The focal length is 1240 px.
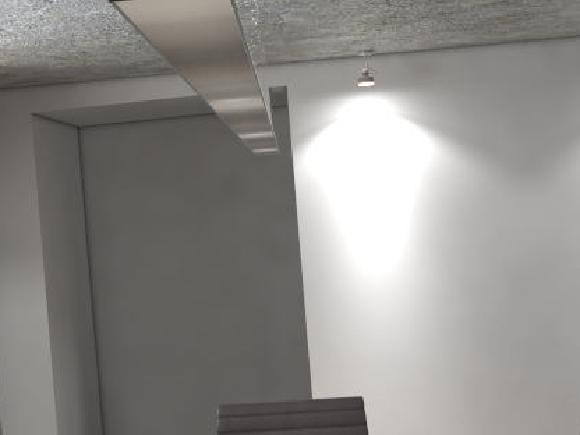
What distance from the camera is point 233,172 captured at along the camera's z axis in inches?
296

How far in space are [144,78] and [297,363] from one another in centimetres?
224

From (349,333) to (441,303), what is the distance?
1.56 feet

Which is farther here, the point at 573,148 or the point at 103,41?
the point at 573,148

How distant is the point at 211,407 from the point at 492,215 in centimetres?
234

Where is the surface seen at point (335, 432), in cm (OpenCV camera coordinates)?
(14, 68, 396)

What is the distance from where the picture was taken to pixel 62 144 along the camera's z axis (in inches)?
273

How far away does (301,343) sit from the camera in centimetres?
754

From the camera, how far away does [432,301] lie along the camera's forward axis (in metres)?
6.16

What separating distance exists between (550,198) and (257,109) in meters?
4.60

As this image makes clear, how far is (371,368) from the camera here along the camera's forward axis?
243 inches

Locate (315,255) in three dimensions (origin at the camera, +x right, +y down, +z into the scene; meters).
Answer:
(0.12, 0.19, 6.16)

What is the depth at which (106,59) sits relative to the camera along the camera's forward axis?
533 cm

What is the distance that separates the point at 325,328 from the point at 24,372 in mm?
1532

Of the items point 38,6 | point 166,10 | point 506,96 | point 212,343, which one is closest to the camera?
point 166,10

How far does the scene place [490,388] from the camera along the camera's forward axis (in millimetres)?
6169

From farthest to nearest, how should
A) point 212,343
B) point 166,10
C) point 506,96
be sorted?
point 212,343, point 506,96, point 166,10

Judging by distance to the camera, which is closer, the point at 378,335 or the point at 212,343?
the point at 378,335

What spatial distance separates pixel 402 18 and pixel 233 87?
3.63 metres

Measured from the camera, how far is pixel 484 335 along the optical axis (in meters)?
6.16

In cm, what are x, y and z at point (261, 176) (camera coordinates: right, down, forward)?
(-18, -25, 751)

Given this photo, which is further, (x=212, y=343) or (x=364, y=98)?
(x=212, y=343)

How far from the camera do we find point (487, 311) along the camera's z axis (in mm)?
6163
